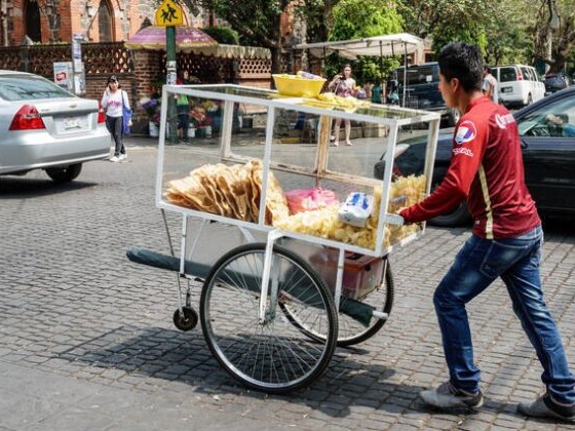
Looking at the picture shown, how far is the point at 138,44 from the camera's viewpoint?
22.7 meters

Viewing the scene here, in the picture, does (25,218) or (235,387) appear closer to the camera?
(235,387)

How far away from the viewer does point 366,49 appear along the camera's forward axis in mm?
24344

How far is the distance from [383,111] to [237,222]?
106 cm

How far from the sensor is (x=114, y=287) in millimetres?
6924

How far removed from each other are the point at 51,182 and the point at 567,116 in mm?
8082

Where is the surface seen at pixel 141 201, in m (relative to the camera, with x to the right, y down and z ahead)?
(-2.04, -0.19, 11.41)

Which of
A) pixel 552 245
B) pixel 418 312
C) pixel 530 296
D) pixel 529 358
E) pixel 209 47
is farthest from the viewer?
pixel 209 47

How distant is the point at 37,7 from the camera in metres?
31.8

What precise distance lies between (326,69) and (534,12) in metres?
29.8

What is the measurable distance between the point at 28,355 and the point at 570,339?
3.63m

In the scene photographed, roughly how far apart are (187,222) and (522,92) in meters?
33.1

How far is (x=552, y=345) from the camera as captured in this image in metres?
4.21

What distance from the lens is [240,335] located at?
5409 mm

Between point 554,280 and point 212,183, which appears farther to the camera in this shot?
point 554,280

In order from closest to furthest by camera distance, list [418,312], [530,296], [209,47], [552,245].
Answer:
[530,296]
[418,312]
[552,245]
[209,47]

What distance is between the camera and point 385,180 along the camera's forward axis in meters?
4.28

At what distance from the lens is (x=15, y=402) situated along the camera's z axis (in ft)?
14.7

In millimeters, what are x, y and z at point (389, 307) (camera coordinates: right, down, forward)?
(674, 606, 5382)

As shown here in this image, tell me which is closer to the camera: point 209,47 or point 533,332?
point 533,332

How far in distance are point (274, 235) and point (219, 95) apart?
2.96ft

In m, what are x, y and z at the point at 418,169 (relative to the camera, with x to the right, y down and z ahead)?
(0.85, -0.30, 5.30)

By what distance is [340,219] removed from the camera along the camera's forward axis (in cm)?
446
